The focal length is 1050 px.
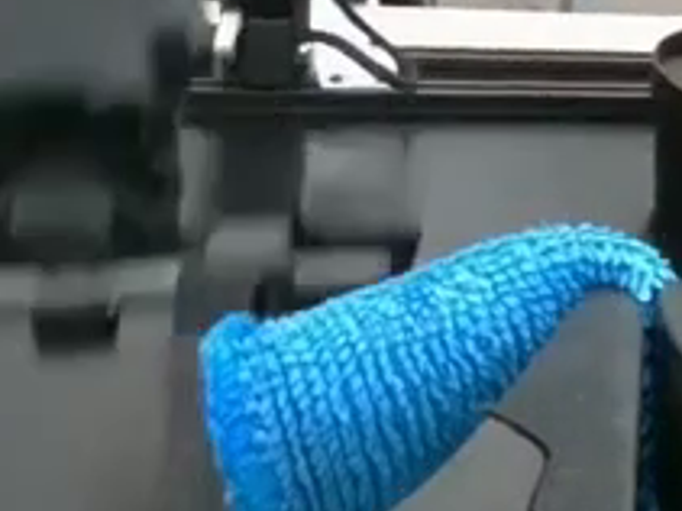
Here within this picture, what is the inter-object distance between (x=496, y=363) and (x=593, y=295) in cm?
1.1

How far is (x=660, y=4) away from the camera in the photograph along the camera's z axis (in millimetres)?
2942

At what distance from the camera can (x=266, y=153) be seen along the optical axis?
2.020ft

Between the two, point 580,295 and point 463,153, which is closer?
point 580,295

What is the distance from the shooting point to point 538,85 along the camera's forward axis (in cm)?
66.8

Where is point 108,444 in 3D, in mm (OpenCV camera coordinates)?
(-87, 72, 438)

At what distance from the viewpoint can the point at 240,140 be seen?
2.060 ft

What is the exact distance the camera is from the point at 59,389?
0.462m

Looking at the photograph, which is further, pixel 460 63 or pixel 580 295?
pixel 460 63

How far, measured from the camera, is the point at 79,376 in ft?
1.535

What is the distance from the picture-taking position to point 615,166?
2.047 ft

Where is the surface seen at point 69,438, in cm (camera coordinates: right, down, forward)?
(-10.2, 6.9, 44.1)

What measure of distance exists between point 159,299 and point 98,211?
0.028 meters

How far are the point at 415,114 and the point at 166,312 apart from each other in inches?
15.95

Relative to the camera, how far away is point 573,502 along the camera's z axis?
63 millimetres

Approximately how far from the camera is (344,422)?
0.104 meters

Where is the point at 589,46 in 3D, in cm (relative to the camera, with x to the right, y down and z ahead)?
(18.0, -15.1, 73.5)

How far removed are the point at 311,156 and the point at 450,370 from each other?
517 mm

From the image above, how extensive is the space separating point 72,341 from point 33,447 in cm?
15.6

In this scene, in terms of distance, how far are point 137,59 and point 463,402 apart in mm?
170
